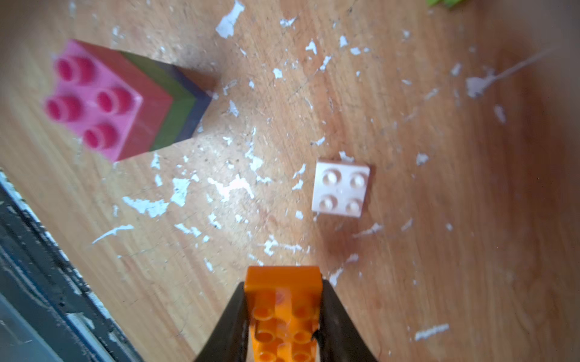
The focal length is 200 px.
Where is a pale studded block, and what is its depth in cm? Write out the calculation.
Location: (341, 179)
Opposite edges: (337, 214), (343, 162)
Size in pixels = sqrt((343 - 337)^2 + (214 - 162)^2) = 52 px
Actual size: about 3.2 cm
Depth = focal length * actual size / size in pixels = 200 * 3.2 / 52 = 12.3 cm
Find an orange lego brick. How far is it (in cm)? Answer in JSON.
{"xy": [282, 290], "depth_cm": 8.1}
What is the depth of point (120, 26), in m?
0.126
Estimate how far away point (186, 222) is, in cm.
16.4
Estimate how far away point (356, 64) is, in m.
0.116
